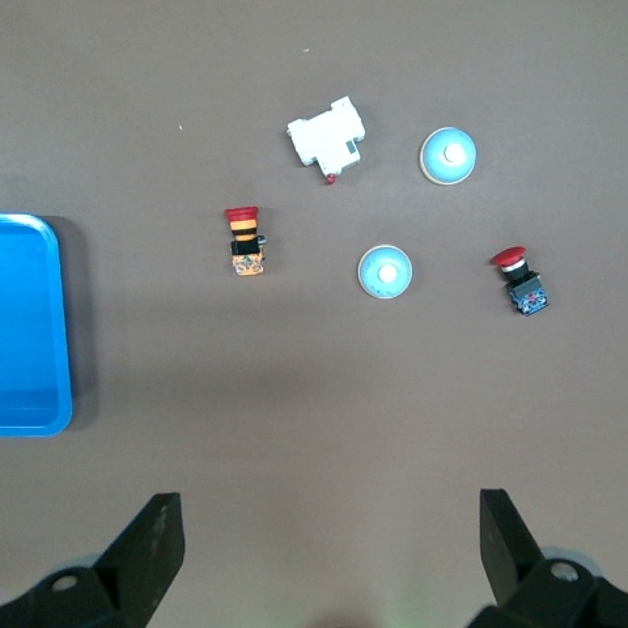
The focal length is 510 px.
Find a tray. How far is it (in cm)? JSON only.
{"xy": [4, 339], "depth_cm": 60.8}
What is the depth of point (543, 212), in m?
0.606
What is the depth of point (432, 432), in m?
0.651
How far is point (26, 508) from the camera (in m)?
0.650
